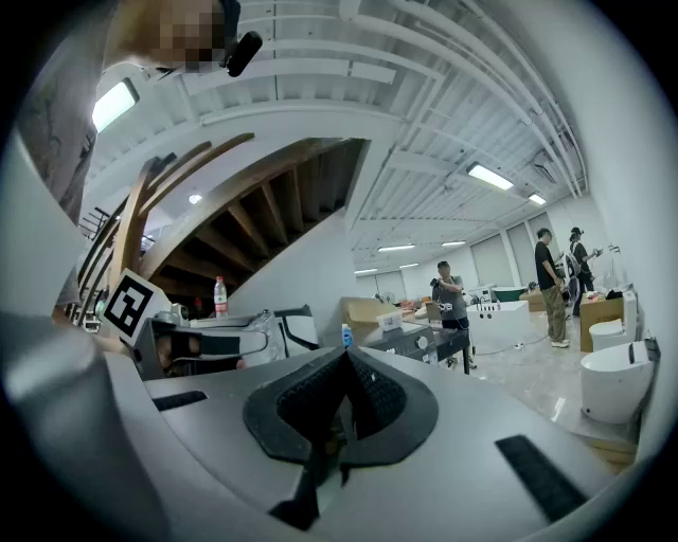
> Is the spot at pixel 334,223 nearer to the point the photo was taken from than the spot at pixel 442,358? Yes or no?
No.
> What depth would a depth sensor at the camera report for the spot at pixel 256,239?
1.49 meters, roughly.
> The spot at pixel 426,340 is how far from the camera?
The depth is 0.75 meters.
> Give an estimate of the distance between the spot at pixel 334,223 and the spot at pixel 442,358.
About 2.14 meters apart.
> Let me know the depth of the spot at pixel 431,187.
About 2.32 meters from the camera.
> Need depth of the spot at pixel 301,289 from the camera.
Estimated at 2.04 meters.
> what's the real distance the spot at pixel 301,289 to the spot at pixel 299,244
approx 0.62 meters
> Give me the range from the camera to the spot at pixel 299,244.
I'd estimate 2.13 meters.
